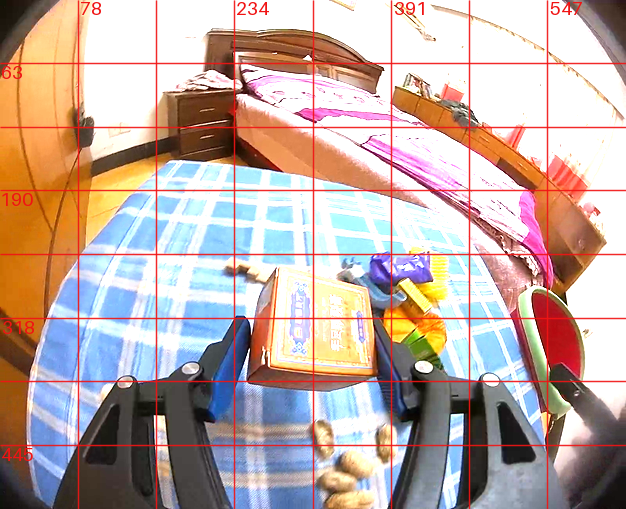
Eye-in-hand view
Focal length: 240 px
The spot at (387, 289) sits 0.240 metres from the camera.
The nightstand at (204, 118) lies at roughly 1.240 metres from the camera.
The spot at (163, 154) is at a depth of 1.468 metres.
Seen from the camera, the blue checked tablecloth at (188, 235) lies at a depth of 0.241 metres.
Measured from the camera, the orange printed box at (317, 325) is 0.094 metres away.
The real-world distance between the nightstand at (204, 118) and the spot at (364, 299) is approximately 1.619 metres.
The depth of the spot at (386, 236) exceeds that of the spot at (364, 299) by 0.210 metres.
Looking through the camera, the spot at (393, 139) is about 0.911 metres away.
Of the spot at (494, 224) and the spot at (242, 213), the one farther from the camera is the spot at (494, 224).
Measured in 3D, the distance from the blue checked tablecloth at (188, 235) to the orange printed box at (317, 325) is 0.208 metres.
